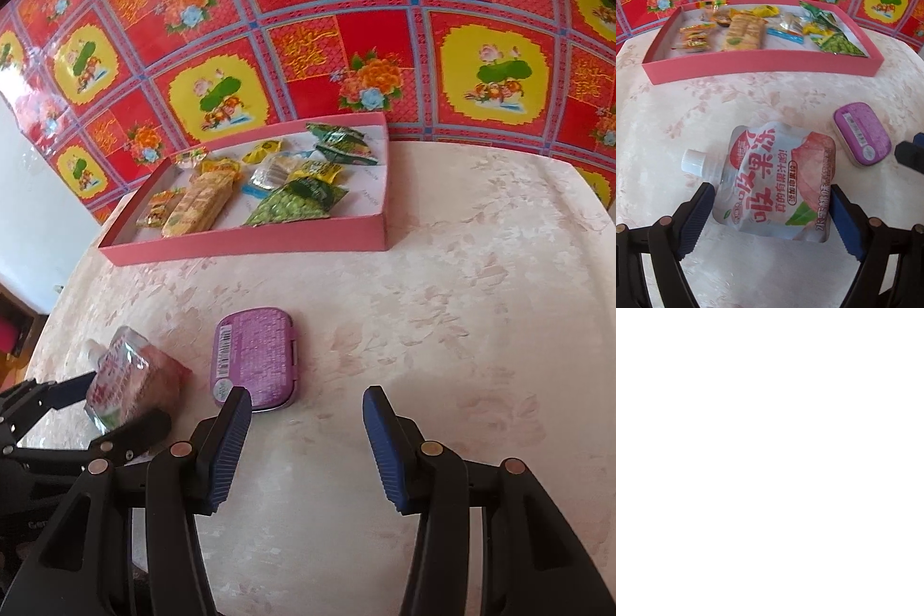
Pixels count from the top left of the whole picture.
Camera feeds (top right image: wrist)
Camera distance of the pink tray near (761, 64) (millimetres)? Don't use digits. one hundred sixty-four millimetres
width check, the jelly pouch near (776, 181) vs 100 millimetres: is it wider no
In this picture, how far from the camera is the jelly pouch near (776, 181) (millimetres)? Don't use digits. ninety-eight millimetres
Tell me the distance from the camera to the counter near (662, 144). Measure in millimetres. Don't use digits. one hundred thirty millimetres
